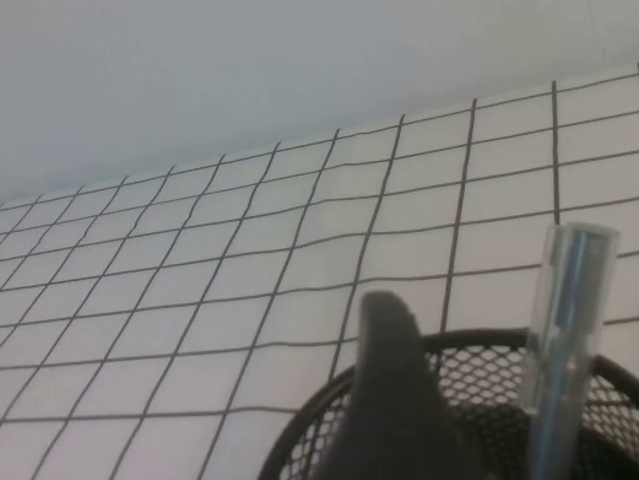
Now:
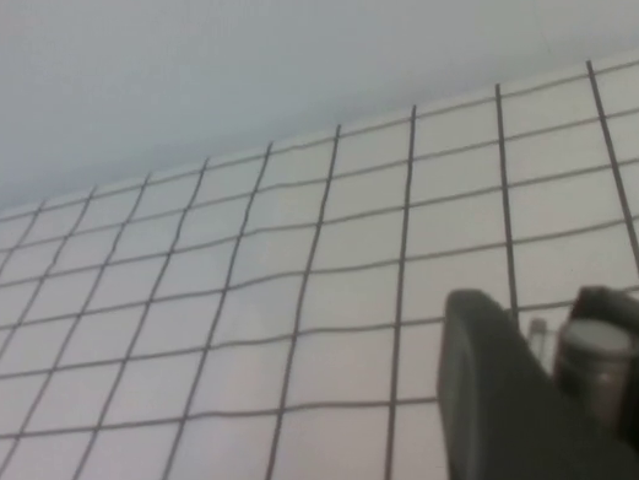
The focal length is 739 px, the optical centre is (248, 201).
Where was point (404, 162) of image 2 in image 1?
[463, 145]
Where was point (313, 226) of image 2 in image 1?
[375, 197]
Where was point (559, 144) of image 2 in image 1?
[609, 130]
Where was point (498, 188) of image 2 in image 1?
[550, 166]
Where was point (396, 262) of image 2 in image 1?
[451, 226]
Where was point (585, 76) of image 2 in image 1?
[636, 75]
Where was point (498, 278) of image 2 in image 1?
[545, 238]
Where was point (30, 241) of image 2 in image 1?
[111, 209]
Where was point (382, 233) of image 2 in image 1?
[439, 203]
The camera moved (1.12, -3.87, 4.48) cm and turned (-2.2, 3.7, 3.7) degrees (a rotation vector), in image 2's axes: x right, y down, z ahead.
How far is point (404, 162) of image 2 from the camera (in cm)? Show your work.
In image 1: (463, 145)
Lens distortion: small
With the camera's turn undone = (463, 145) rotated by (2.2, -3.7, -3.7) degrees = (408, 105)
Parallax in y = 105 − 162 = -57 px
Pixels from centre = 105 − 201 = -96 px
Depth = (focal length × move down − pixels from centre × move ahead) ÷ parallax = (739 × (-3.87) − (-96) × 4.48) ÷ (-57) = (-2859.93 − (-430.08)) ÷ (-57) = -2429.85 ÷ (-57) = 42.6 cm
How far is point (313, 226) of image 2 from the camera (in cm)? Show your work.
In image 1: (375, 197)
Lens distortion: small
With the camera's turn undone = (375, 197) rotated by (2.2, -3.7, -3.7) degrees = (325, 162)
Parallax in y = 162 − 226 = -64 px
Pixels from centre = 162 − 201 = -39 px
Depth = (focal length × move down − pixels from centre × move ahead) ÷ parallax = (739 × (-3.87) − (-39) × 4.48) ÷ (-64) = (-2859.93 − (-174.72)) ÷ (-64) = -2685.21 ÷ (-64) = 42.0 cm
